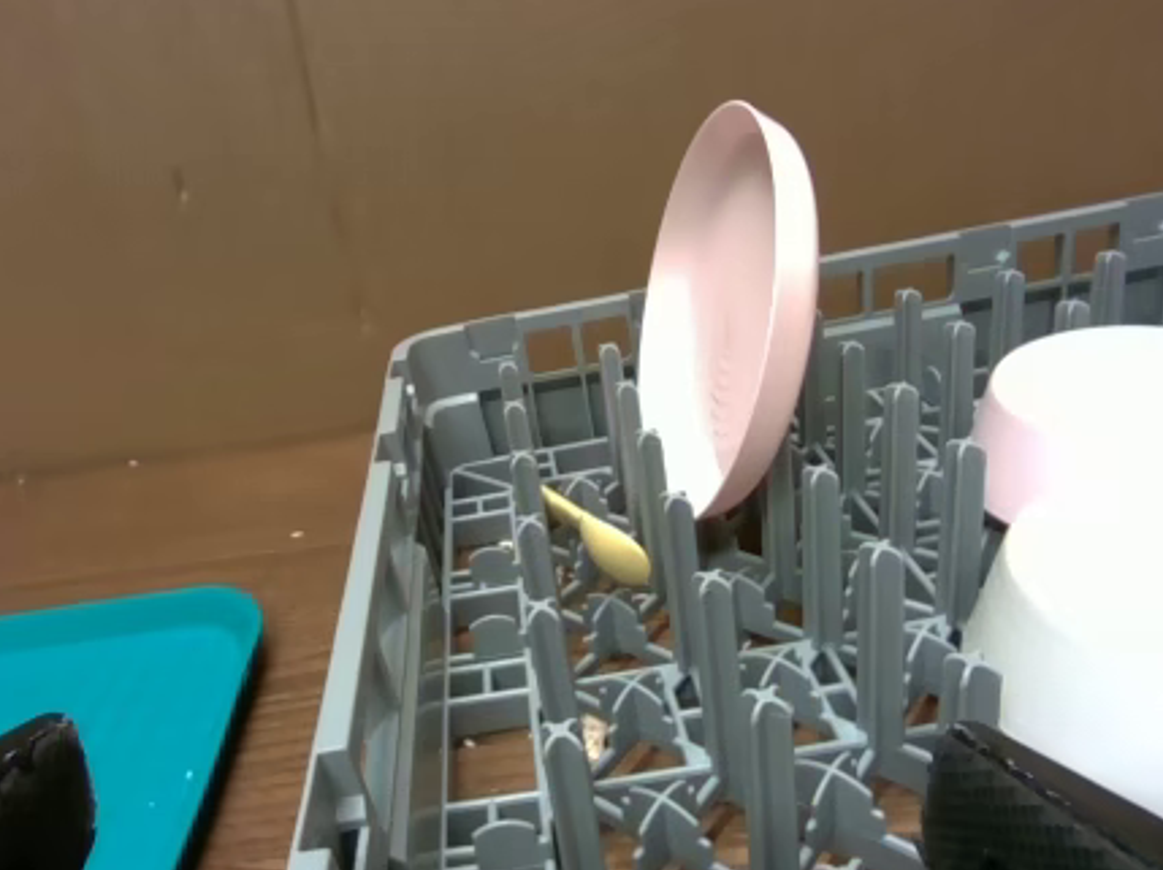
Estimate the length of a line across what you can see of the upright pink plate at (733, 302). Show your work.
Real size ~ 16.1 cm
Edges: (701, 513), (758, 110)
Size in pixels = sqrt((758 - 701)**2 + (513 - 110)**2) = 407 px
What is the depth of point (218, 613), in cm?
44.7
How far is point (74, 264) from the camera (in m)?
0.612
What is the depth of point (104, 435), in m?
0.675
